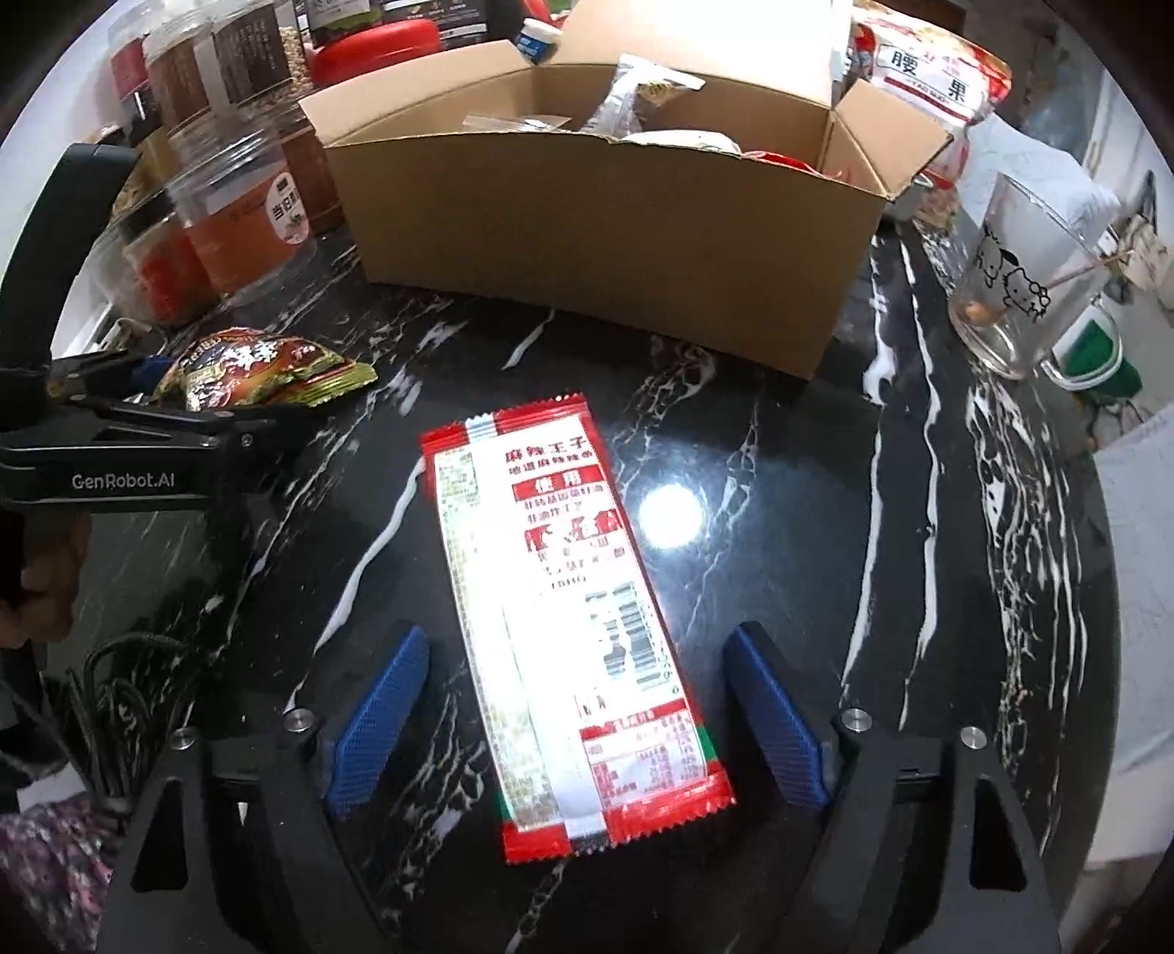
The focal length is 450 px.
farther item, the red-and-white packet seen at <601, 746> vs the cardboard box seen at <727, 253>: the cardboard box
the red-and-white packet seen at <601, 746>_width: 5.2 cm
